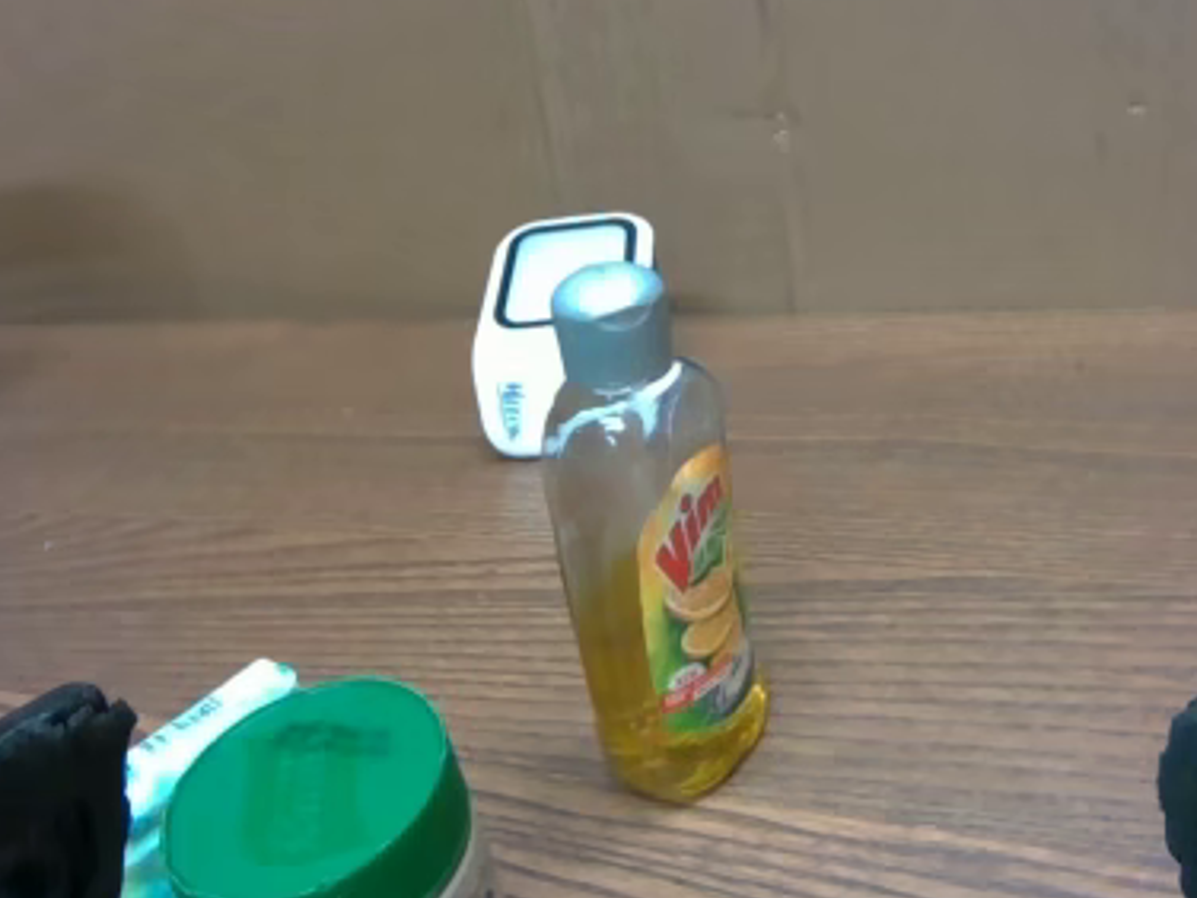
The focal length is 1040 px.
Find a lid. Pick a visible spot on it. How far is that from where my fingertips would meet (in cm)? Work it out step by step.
Where the fingertips would meet: at (670, 743), depth ~ 9.5 cm
Lid: at (316, 816), depth ~ 22.7 cm
Ahead = object depth - fingertip depth = 22.7 - 9.5 = 13.2 cm
Right of the fingertips ~ -7.8 cm
Down from the fingertips ~ 6.5 cm
Straight-line distance = sqrt(ahead**2 + right**2 + down**2) = sqrt(13.2**2 + (-7.8)**2 + 6.5**2) = 16.7 cm
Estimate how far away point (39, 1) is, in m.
0.748
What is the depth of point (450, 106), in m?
0.670
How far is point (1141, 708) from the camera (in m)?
0.326
